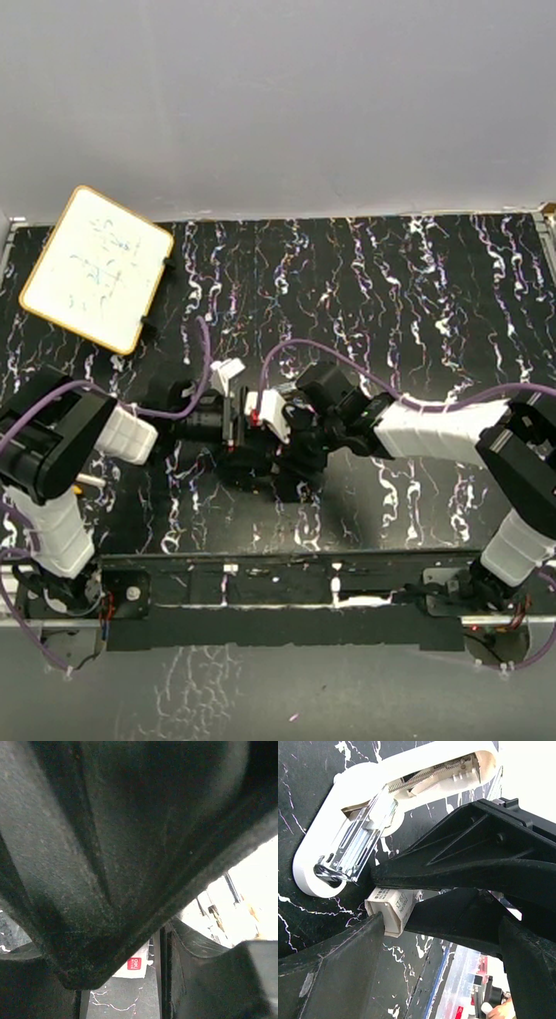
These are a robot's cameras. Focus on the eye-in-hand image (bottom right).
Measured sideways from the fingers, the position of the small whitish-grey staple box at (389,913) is 3 cm to the left.
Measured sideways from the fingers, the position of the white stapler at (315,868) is 5 cm to the left.
